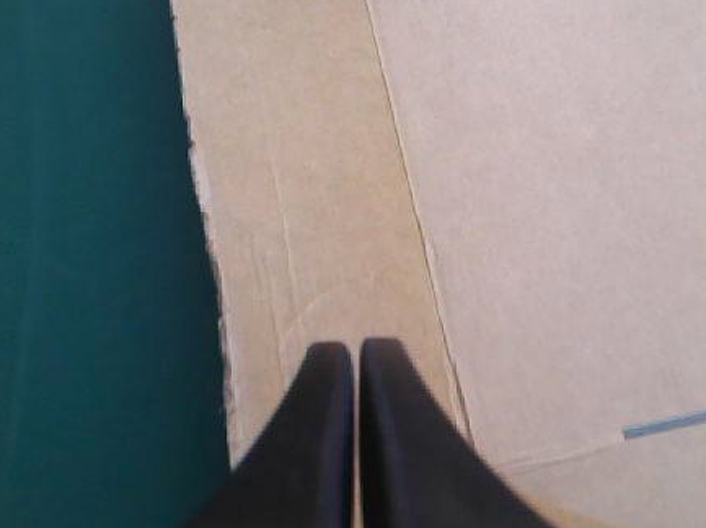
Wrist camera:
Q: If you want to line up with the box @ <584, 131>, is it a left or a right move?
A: right
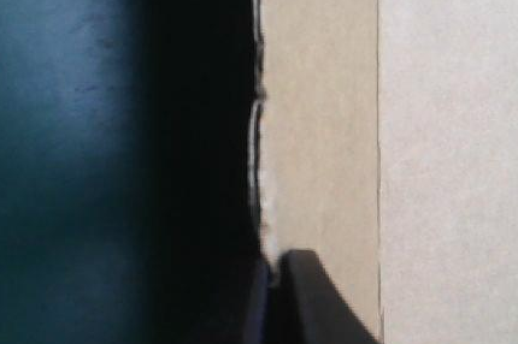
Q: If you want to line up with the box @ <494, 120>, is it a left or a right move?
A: right
